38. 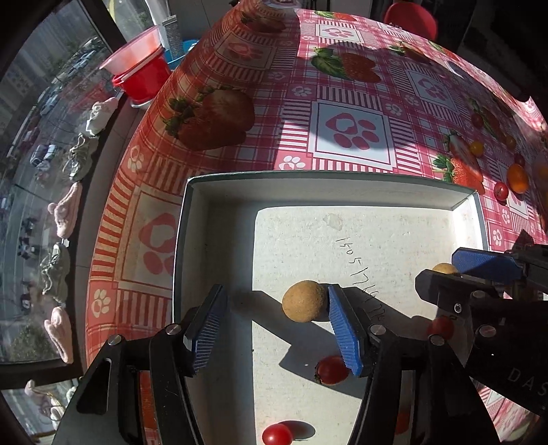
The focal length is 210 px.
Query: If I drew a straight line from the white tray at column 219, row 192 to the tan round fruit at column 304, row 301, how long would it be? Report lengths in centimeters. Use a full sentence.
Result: The actual distance between the white tray at column 219, row 192 and the tan round fruit at column 304, row 301 is close to 8.3 cm.
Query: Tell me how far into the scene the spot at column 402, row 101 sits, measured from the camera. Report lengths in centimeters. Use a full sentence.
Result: The spot at column 402, row 101 appears at a camera distance of 16.8 cm.
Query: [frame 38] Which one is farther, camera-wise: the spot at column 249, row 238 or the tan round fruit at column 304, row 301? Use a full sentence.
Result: Of the two, the spot at column 249, row 238 and the tan round fruit at column 304, row 301, the farther is the spot at column 249, row 238.
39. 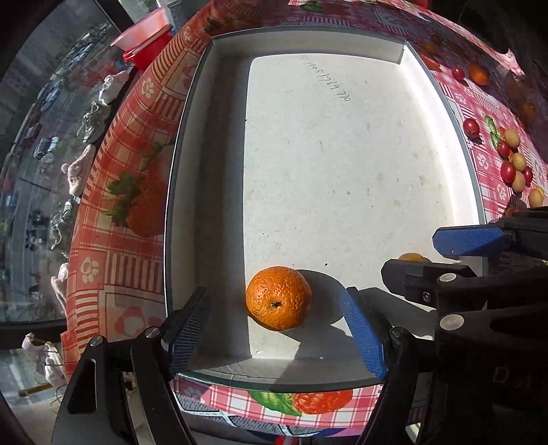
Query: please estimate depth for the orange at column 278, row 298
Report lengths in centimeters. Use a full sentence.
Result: By my estimate, the orange at column 278, row 298 is 10.2 cm from the camera.
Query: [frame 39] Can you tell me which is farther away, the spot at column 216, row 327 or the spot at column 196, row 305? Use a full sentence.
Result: When the spot at column 216, row 327 and the spot at column 196, row 305 are compared by camera distance, the farther is the spot at column 216, row 327.
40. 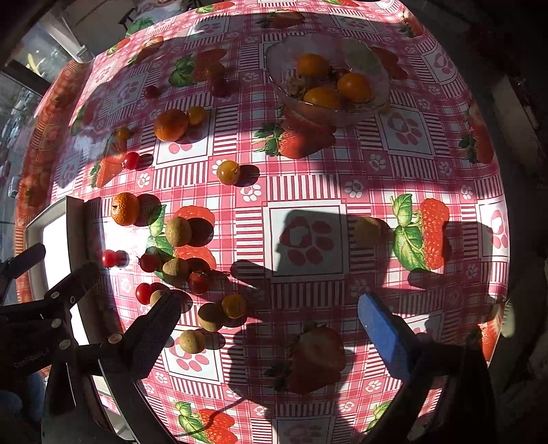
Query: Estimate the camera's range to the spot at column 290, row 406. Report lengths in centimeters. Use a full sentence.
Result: The depth at the spot at column 290, row 406 is 17.5 cm.
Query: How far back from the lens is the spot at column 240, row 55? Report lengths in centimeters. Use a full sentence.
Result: From the viewpoint of this photo, the spot at column 240, row 55 is 20.5 cm away.
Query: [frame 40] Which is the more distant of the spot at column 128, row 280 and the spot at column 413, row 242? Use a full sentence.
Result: In terms of distance to the camera, between the spot at column 128, row 280 and the spot at column 413, row 242 the larger belongs to the spot at column 128, row 280.
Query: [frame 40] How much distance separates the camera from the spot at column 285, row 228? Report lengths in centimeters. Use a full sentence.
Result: The camera sees the spot at column 285, row 228 at a depth of 18.7 cm.
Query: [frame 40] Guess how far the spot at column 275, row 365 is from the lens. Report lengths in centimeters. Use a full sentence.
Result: The camera's distance to the spot at column 275, row 365 comes out to 18.0 cm.
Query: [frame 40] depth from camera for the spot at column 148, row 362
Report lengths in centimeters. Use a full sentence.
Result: The depth of the spot at column 148, row 362 is 6.6 cm.
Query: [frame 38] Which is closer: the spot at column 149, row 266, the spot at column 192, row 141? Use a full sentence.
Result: Comparing the spot at column 149, row 266 and the spot at column 192, row 141, the smaller distance from the camera belongs to the spot at column 149, row 266.
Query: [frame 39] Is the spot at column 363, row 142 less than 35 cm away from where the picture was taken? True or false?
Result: True.
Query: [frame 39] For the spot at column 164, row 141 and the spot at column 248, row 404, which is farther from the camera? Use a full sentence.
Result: Of the spot at column 164, row 141 and the spot at column 248, row 404, the more distant from the viewpoint is the spot at column 164, row 141.
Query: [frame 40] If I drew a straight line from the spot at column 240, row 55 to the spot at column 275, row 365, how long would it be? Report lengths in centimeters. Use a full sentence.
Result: A straight line from the spot at column 240, row 55 to the spot at column 275, row 365 would be 37.3 cm long.
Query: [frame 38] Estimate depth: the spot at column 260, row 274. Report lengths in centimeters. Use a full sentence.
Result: The spot at column 260, row 274 appears at a camera distance of 13.2 cm.
